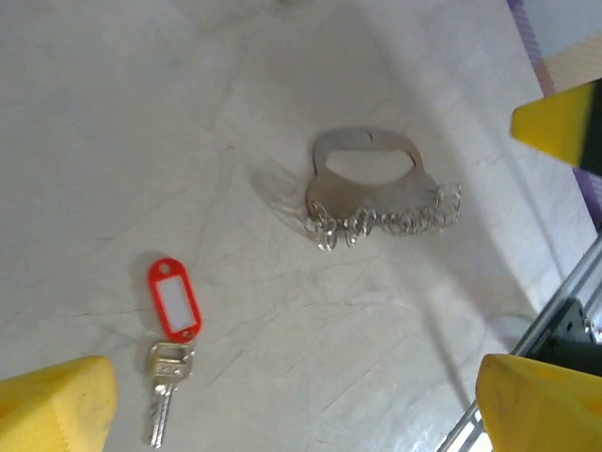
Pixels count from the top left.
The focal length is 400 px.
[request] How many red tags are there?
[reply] Just one
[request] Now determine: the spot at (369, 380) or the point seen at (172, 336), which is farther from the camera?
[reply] the spot at (369, 380)
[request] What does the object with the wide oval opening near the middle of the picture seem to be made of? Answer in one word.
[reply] Metal
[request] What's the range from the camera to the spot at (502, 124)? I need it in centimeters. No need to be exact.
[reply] 46 cm
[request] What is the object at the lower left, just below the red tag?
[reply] A silver key
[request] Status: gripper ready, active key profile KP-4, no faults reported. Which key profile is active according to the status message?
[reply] The active key profile is KP-4.
